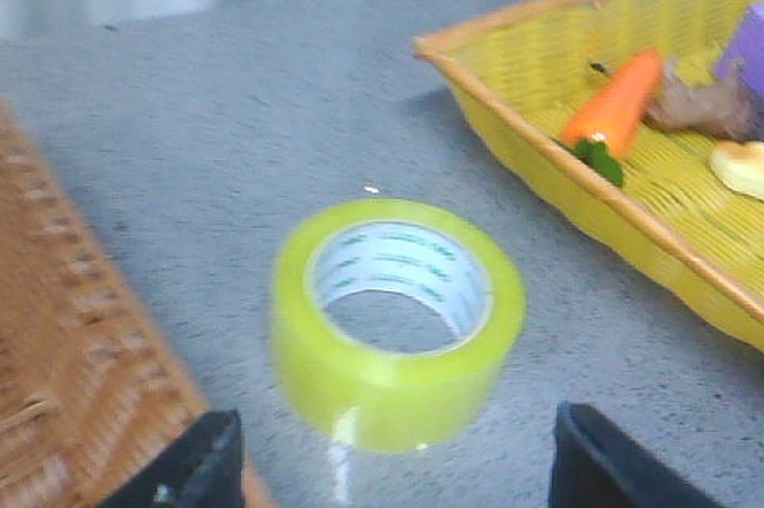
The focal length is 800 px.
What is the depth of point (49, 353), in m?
0.303
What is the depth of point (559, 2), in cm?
49.6
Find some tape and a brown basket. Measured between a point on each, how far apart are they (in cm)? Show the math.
Tape: pixel (371, 397), depth ≈ 31.3 cm
Brown basket: pixel (18, 347), depth ≈ 31.8 cm
Offset in the image plane ≈ 14.1 cm
Depth offset = 31.8 - 31.3 = 0.5 cm
Straight-line distance = sqrt(offset in the image plane^2 + depth offset^2) = sqrt(14.1^2 + 0.5^2) = 14.1 cm
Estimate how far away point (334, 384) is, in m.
0.315
